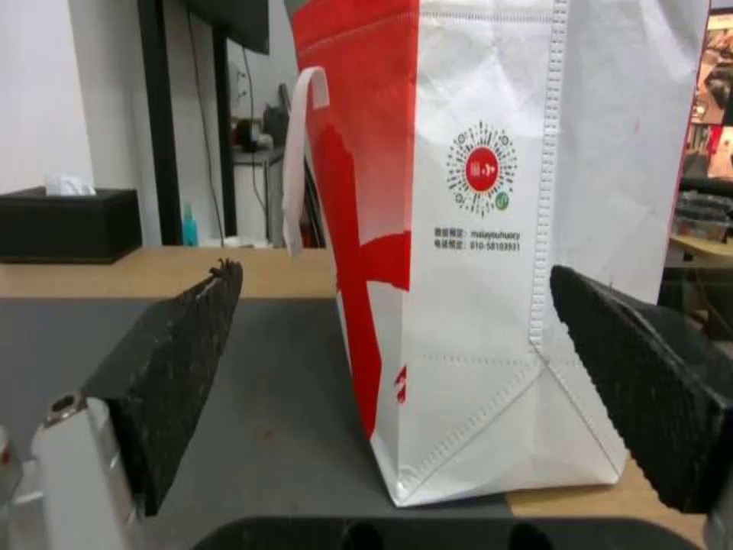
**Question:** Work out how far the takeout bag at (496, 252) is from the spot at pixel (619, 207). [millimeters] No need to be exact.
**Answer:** roughly 87mm

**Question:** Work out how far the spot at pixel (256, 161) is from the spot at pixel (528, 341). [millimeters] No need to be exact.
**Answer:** roughly 1820mm

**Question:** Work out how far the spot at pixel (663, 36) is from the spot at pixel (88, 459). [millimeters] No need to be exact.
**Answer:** roughly 327mm

